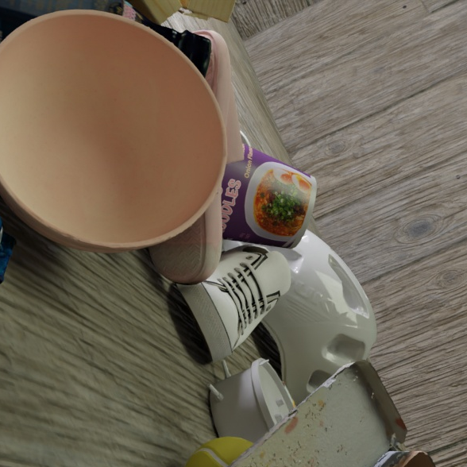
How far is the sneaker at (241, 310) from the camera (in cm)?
75.2
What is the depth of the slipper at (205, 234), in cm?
64.4
